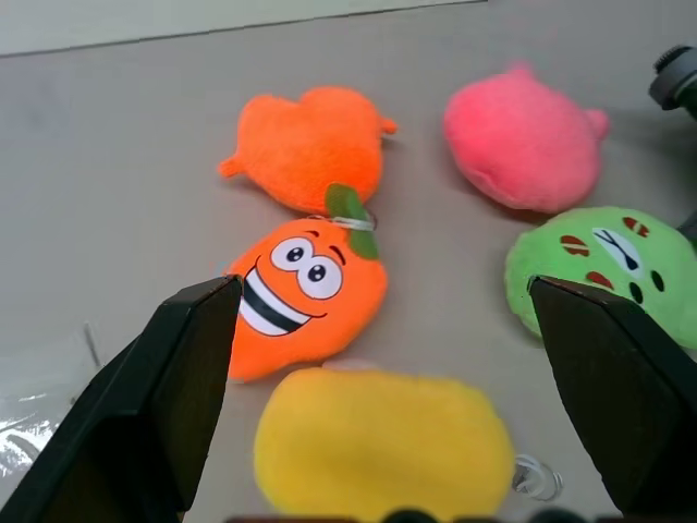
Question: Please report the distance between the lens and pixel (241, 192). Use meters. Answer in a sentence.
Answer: Relative to the camera, pixel (241, 192) sits at a depth of 0.269 m.

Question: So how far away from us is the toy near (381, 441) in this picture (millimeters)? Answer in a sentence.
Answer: Looking through the camera, the toy near (381, 441) is about 171 mm away.

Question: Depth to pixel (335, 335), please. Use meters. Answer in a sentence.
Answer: Pixel (335, 335) is at a depth of 0.204 m.

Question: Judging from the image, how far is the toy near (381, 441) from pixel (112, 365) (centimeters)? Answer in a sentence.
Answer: The real-world distance between the toy near (381, 441) and pixel (112, 365) is approximately 12.8 cm.

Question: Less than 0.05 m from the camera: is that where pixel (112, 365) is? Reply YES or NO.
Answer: NO

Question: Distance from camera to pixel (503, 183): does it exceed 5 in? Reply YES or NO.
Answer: YES

